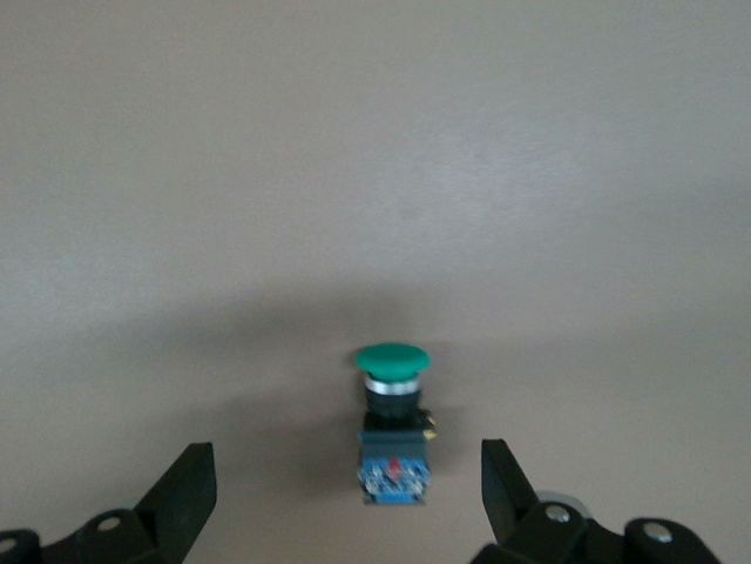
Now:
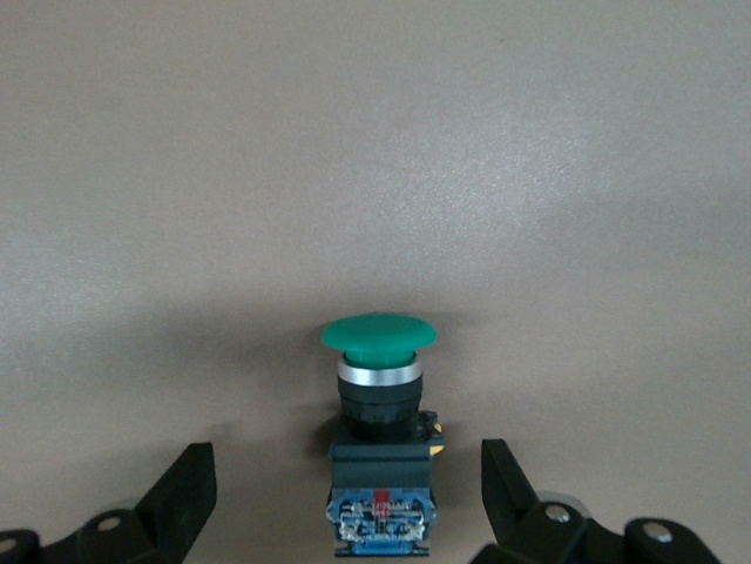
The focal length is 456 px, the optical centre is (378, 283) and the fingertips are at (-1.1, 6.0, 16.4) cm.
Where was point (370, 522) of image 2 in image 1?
[387, 482]
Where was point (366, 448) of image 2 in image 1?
[384, 434]
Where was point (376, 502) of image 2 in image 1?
[390, 469]
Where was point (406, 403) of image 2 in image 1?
[410, 406]
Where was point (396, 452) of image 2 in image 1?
[403, 437]
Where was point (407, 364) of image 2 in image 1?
[411, 379]
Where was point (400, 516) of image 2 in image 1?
[407, 478]
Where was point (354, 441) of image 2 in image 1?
[376, 429]
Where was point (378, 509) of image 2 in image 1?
[392, 473]
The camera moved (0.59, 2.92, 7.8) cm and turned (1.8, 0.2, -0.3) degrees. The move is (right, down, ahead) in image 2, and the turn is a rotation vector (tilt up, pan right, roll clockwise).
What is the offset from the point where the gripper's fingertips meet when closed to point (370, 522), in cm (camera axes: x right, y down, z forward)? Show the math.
Match in image 1: (387, 482)
Lens distortion: small
Corrected for the turn = (387, 482) rotated by (-1.8, -0.2, 0.3) degrees = (384, 499)
Parallax in y = 499 - 522 = -23 px
Pixels from centre = 499 - 283 = 216 px
Depth = (focal length · move down - pixels from centre · move ahead) / parallax = (456 · 2.92 - 216 · 7.8) / (-23) = (1331.52 - 1684.8) / (-23) = -353.28 / (-23) = 15.4 cm
Right of the camera = (x - centre x) · depth / focal length = (370 - 378) · 15.4 / 456 = -0.3 cm
Down from the camera = (y - centre y) · depth / focal length = (522 - 283) · 15.4 / 456 = 8.1 cm
Offset = (right, down, depth) - fingertips = (-0.3, 8.1, 15.4) - (-1.1, 6.0, 16.4) = (0.8, 2.1, -1.0) cm
Is that point where the fingertips would close? no
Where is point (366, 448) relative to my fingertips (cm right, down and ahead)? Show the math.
Match in image 1: (384, 434)
Lens distortion: small
Corrected for the turn = (384, 434) rotated by (-1.8, -0.2, 0.3) degrees = (382, 450)
Parallax in x = 382 - 366 = 16 px
Pixels from centre = 382 - 378 = 4 px
Depth = (focal length · move right - pixels from centre · move ahead) / parallax = (456 · 0.59 - 4 · 7.8) / 16 = (269.04 - 31.2) / 16 = 237.84 / 16 = 14.9 cm
Right of the camera = (x - centre x) · depth / focal length = (366 - 378) · 14.9 / 456 = -0.4 cm
Down from the camera = (y - centre y) · depth / focal length = (448 - 283) · 14.9 / 456 = 5.4 cm
Offset = (right, down, depth) - fingertips = (-0.4, 5.4, 14.9) - (-1.1, 6.0, 16.4) = (0.7, -0.6, -1.5) cm
Is that point where the fingertips would close? yes
